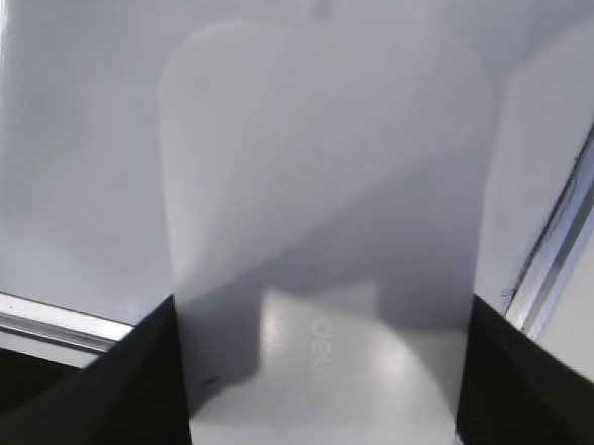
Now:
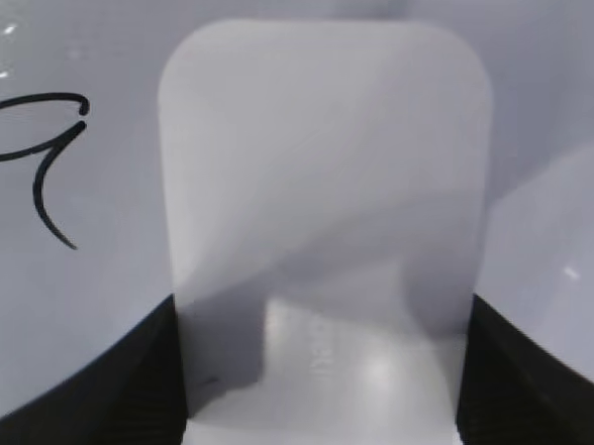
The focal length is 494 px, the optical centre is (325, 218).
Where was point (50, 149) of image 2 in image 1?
out of view
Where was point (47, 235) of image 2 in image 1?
out of view
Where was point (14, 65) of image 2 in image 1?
out of view
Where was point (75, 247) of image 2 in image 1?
out of view
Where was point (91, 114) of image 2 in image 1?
out of view
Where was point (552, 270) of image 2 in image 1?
out of view
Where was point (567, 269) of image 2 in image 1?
out of view
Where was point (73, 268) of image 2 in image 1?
out of view
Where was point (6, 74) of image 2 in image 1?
out of view
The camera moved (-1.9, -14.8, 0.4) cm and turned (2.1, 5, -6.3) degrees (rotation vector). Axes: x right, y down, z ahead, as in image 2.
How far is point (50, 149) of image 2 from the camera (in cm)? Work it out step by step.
Same point in image 1: out of view, so can't triangulate
Estimated depth: about 15.2 cm
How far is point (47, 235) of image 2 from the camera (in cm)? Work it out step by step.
Same point in image 1: out of view, so can't triangulate
Estimated depth: about 15.9 cm
